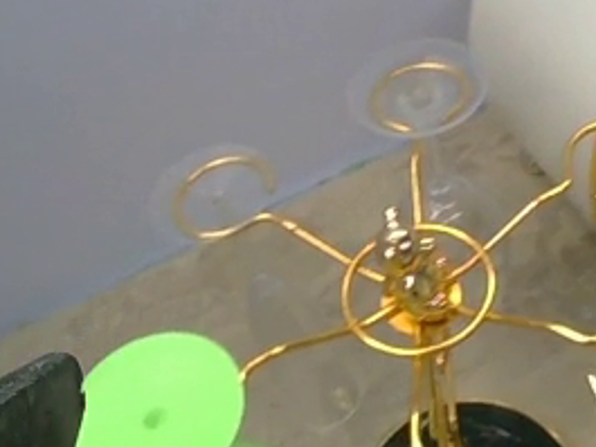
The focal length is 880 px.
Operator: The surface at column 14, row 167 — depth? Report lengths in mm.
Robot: From where the picture was taken, the surface at column 14, row 167 is about 707 mm away.
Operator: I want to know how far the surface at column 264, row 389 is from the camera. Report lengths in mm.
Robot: The range from the camera to the surface at column 264, row 389 is 702 mm.
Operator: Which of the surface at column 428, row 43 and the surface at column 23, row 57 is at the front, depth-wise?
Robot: Of the two, the surface at column 428, row 43 and the surface at column 23, row 57, the one nearest the camera is the surface at column 23, row 57.
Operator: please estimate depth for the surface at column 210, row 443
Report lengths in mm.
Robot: From where the picture was taken, the surface at column 210, row 443 is about 338 mm away.
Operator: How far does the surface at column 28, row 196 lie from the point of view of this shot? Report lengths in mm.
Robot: Along the camera's viewing axis, the surface at column 28, row 196 is 729 mm out.
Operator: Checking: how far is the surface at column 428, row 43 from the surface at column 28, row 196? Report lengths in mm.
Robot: Measured in 3D, the distance from the surface at column 428, row 43 to the surface at column 28, row 196 is 363 mm.
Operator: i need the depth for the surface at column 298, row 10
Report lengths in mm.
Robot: The camera depth at the surface at column 298, row 10 is 706 mm.
